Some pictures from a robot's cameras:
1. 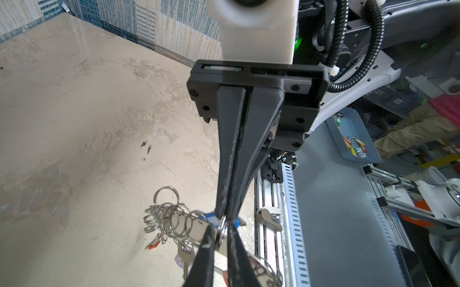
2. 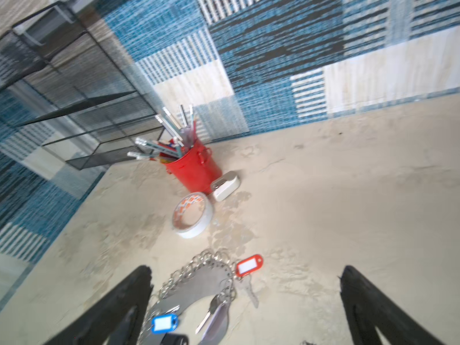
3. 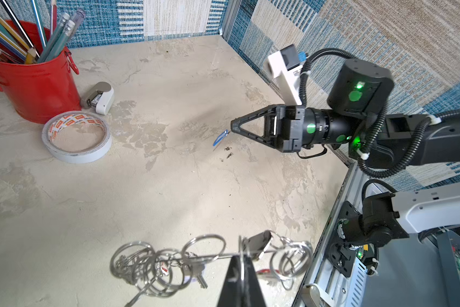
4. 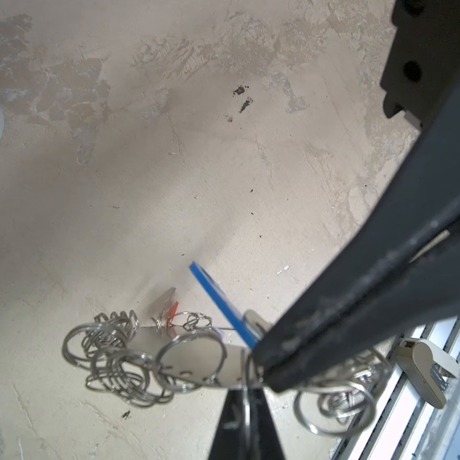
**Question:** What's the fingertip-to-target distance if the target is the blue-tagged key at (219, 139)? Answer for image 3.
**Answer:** 37.7 cm

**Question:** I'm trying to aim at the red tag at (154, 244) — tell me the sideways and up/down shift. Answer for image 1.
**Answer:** 12.2 cm left; 21.6 cm down

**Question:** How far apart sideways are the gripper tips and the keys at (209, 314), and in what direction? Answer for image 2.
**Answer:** 5.5 cm left

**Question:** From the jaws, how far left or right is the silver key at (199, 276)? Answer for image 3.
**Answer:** 6.5 cm left

